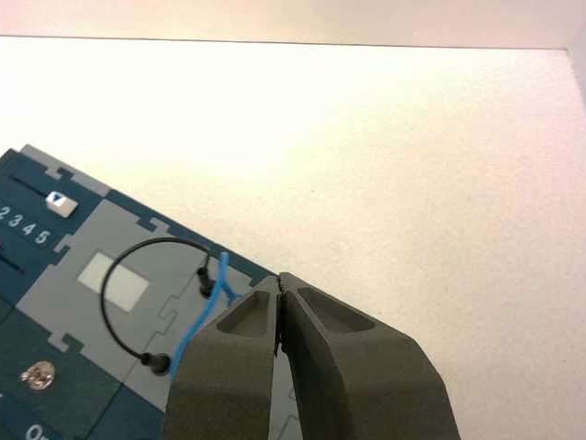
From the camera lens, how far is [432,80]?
0.463 metres

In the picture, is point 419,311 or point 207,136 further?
point 207,136

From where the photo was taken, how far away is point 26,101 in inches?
17.52

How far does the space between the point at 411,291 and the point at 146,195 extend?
272 millimetres

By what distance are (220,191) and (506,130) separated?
1.012 feet

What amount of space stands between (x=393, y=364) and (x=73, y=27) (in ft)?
1.953

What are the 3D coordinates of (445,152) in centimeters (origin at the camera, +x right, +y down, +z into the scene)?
(15.6, -7.0, 41.8)

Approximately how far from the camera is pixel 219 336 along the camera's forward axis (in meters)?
0.085

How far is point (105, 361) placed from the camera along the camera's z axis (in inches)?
9.44

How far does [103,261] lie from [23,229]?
0.073m

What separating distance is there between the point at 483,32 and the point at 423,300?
33.0 centimetres

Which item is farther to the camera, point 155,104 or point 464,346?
point 155,104

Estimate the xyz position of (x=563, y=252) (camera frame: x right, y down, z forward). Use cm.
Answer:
(24.1, 2.9, 37.1)

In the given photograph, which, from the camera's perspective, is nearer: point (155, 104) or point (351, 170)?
point (351, 170)

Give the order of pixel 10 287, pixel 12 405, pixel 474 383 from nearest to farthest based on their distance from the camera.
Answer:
pixel 12 405 → pixel 10 287 → pixel 474 383

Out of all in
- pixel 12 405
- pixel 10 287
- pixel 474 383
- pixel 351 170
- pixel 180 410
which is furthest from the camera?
pixel 351 170

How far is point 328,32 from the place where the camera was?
0.476 m

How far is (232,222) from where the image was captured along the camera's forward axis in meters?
0.379

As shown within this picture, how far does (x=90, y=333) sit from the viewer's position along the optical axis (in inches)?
9.74

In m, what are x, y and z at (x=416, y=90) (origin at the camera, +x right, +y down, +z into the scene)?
(0.139, -0.148, 0.456)

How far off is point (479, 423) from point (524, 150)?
268 mm

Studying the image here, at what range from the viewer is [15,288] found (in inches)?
10.17

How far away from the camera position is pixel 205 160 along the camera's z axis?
1.346ft
